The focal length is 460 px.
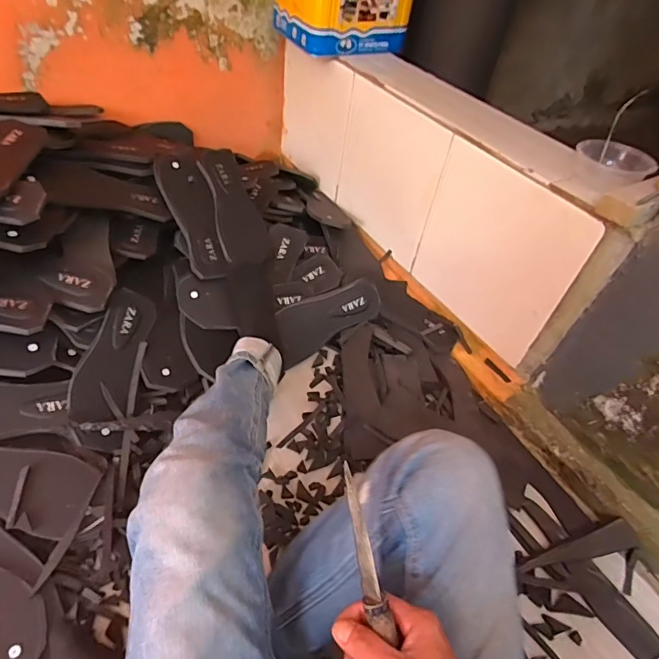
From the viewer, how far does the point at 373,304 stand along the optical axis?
0.883 meters

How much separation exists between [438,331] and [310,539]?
1.706 feet

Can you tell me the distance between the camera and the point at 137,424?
0.660m

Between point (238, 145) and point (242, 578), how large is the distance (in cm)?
109.5

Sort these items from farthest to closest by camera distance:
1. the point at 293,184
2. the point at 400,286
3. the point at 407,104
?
the point at 293,184
the point at 400,286
the point at 407,104

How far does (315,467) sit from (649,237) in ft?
1.809

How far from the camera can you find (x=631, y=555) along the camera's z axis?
0.682 m

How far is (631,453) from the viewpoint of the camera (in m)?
0.708

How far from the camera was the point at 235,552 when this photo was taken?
0.369 metres

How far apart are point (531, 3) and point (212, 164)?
141.4 cm

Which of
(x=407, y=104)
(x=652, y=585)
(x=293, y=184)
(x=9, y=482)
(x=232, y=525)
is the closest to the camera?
(x=232, y=525)

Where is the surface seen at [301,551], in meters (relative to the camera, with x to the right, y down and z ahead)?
(-0.031, 0.240, 0.484)

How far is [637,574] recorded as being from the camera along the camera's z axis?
0.677m

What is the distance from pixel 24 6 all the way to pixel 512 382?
1121 mm

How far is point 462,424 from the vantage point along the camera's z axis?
30.68 inches

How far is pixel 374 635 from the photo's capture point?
33.8 cm

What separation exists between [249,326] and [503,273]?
0.436m

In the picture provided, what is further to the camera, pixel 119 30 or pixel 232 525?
pixel 119 30

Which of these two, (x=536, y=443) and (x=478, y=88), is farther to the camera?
(x=478, y=88)

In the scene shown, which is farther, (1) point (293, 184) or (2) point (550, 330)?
(1) point (293, 184)

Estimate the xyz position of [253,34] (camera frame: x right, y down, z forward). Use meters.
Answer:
(-0.176, -0.678, 1.079)

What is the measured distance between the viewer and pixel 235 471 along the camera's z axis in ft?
1.383

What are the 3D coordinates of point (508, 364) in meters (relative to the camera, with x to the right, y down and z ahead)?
(0.321, 0.065, 0.840)
